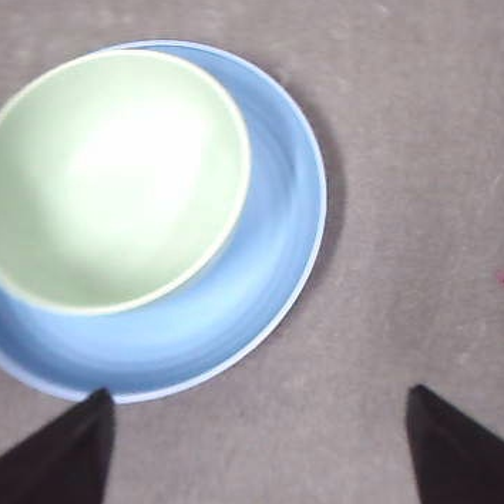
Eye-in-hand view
Input: Quick one: fingertip distance to the green bowl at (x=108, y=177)?
A. 129 millimetres
B. 564 millimetres
C. 1177 millimetres
D. 270 millimetres
Output: D
Input: is the plate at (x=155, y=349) on the gripper's right side
A. No
B. Yes
Output: A
Input: what is distance of the plate to the camera
A. 1895 millimetres
B. 326 millimetres
C. 1054 millimetres
D. 586 millimetres
Output: B
